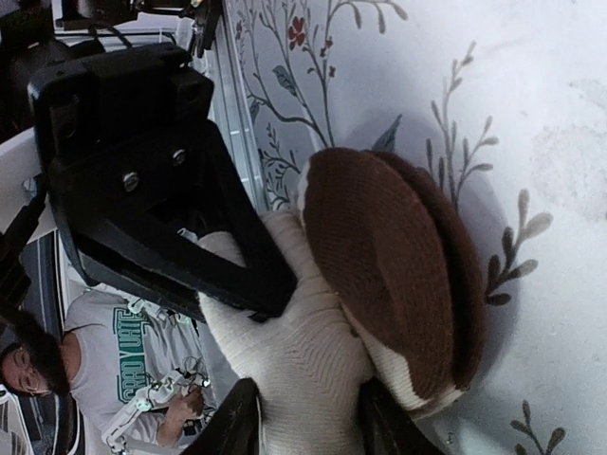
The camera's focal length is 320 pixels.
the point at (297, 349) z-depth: 8 centimetres
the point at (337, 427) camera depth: 7 centimetres
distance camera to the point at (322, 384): 7 centimetres
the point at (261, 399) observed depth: 8 centimetres
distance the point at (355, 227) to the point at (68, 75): 10 centimetres
